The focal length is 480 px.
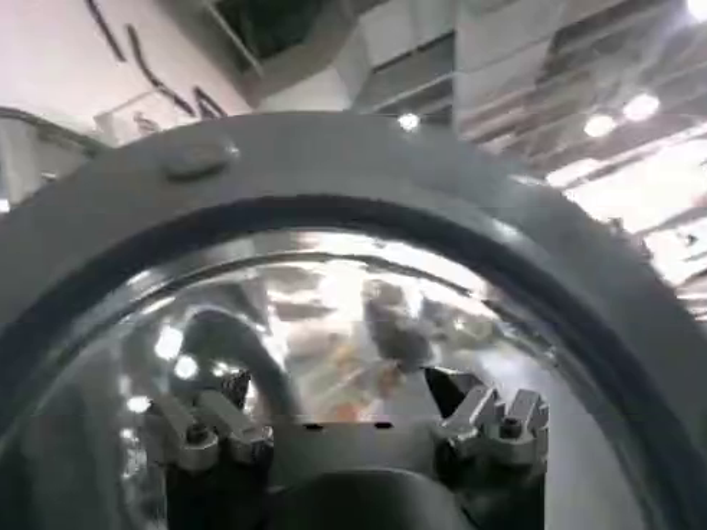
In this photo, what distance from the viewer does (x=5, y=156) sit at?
1.460 feet

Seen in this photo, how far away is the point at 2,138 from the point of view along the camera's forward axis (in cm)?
45.0

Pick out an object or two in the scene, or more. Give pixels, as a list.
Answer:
- door (334, 167)

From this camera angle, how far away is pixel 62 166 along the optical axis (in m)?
0.502

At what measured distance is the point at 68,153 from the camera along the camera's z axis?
517 millimetres

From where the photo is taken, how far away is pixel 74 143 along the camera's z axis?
1.754ft
